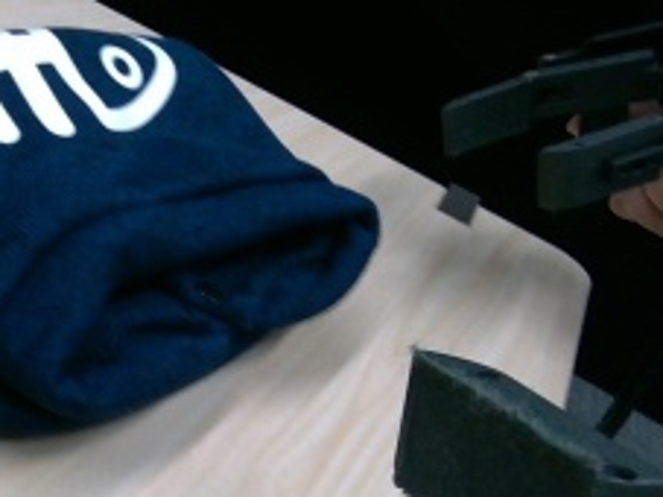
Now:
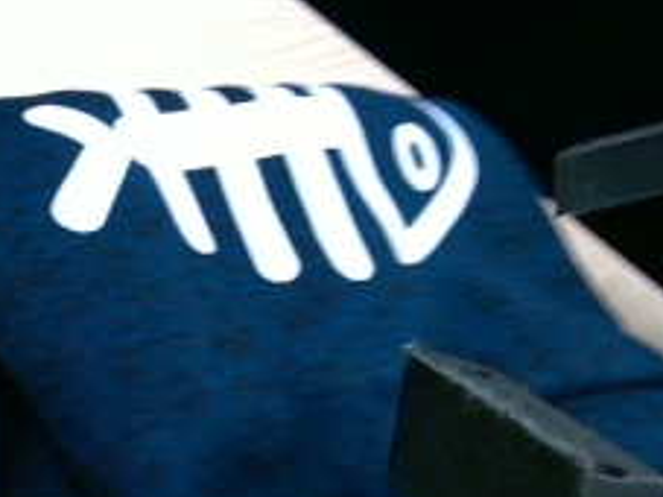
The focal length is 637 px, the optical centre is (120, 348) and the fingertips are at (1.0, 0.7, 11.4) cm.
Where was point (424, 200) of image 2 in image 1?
[132, 94]
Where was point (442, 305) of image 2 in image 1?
[144, 153]
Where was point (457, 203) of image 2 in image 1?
[161, 95]
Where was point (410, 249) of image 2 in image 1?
[116, 122]
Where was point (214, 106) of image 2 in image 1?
out of view
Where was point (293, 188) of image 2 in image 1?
[17, 89]
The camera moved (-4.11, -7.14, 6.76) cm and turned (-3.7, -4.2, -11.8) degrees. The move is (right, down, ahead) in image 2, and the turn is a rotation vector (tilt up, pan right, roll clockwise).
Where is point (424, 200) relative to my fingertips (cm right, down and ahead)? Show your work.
In image 1: (132, 94)
Lens distortion: small
Without the rotation = (132, 94) rotated by (3.7, 4.2, 11.8) degrees = (238, 56)
Parallax in x = 238 − 424 = -186 px
Pixels from centre = 238 − 120 = 118 px
Depth = (focal length × move right − pixels from centre × move ahead) ÷ parallax = (637 × (-4.11) − 118 × 6.76) ÷ (-186) = (-2618.07 − 797.68) ÷ (-186) = -3415.75 ÷ (-186) = 18.4 cm
Right of the camera = (x − centre x) × depth ÷ focal length = (424 − 120) × 18.4 ÷ 637 = 8.8 cm
Down from the camera = (y − centre y) × depth ÷ focal length = (200 − 348) × 18.4 ÷ 637 = -4.3 cm
Offset = (right, down, depth) − fingertips = (8.8, -4.3, 18.4) − (1.0, 0.7, 11.4) = (7.8, -5.0, 7.0) cm
Between the fingers? no
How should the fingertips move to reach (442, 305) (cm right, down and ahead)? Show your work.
In image 1: (144, 153)
Lens distortion: small
Without the rotation = (144, 153) rotated by (3.7, 4.2, 11.8) degrees = (237, 120)
Parallax in x = 237 − 442 = -205 px
Pixels from centre = 237 − 120 = 117 px
Depth = (focal length × move right − pixels from centre × move ahead) ÷ parallax = (637 × (-4.11) − 117 × 6.76) ÷ (-205) = (-2618.07 − 790.92) ÷ (-205) = -3408.99 ÷ (-205) = 16.6 cm
Right of the camera = (x − centre x) × depth ÷ focal length = (442 − 120) × 16.6 ÷ 637 = 8.4 cm
Down from the camera = (y − centre y) × depth ÷ focal length = (305 − 348) × 16.6 ÷ 637 = -1.1 cm
Offset = (right, down, depth) − fingertips = (8.4, -1.1, 16.6) − (1.0, 0.7, 11.4) = (7.4, -1.8, 5.2) cm
Between the fingers? no
